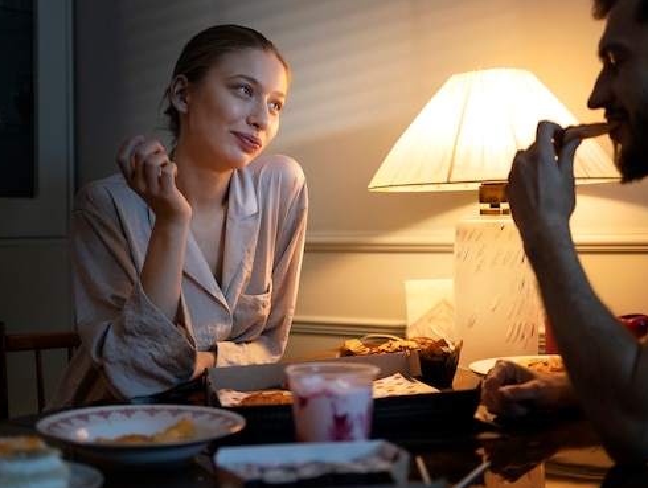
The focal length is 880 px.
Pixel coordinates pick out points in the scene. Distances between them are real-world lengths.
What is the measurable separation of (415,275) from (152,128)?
1010 mm

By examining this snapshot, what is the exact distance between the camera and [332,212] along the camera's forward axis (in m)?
2.32

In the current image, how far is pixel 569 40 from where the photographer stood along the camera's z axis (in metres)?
1.98

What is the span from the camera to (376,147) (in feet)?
7.36

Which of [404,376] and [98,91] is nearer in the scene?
[404,376]

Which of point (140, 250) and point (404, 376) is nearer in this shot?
point (404, 376)

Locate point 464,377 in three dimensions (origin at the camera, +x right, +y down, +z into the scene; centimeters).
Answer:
(23, 21, 141)

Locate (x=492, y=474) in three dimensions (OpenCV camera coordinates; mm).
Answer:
(192, 262, 1005)

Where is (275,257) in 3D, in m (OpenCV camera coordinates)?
(-0.11, 0.03, 1.91)

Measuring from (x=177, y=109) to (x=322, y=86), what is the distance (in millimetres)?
601

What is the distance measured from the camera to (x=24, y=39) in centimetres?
276

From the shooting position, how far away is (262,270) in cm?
184

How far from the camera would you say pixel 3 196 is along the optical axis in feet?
8.85

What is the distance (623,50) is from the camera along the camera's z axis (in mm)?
1236

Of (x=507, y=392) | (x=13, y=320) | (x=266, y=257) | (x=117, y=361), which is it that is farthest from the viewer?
(x=13, y=320)

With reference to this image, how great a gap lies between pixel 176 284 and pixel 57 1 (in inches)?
66.1

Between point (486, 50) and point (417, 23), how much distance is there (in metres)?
0.20

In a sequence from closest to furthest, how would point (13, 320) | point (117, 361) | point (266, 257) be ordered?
point (117, 361)
point (266, 257)
point (13, 320)

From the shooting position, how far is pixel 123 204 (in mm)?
1663

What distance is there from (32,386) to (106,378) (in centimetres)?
139

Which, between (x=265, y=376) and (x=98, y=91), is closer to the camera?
(x=265, y=376)

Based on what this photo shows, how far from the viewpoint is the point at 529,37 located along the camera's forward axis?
2.02m

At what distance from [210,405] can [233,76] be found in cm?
79
